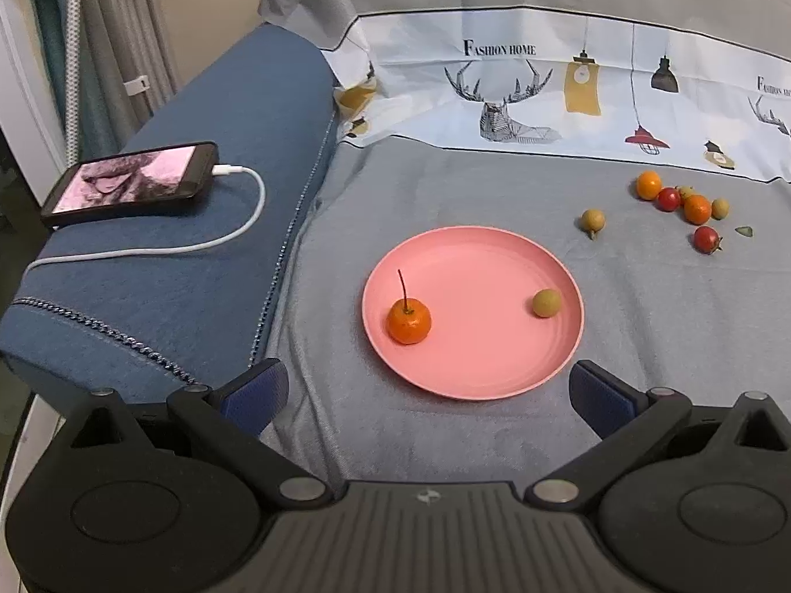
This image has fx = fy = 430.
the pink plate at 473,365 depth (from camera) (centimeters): 36
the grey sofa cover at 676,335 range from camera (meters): 0.37
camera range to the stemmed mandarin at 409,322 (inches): 14
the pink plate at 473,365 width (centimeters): 20
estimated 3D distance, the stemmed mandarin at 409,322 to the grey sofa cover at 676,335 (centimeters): 26
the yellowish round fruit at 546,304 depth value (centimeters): 39
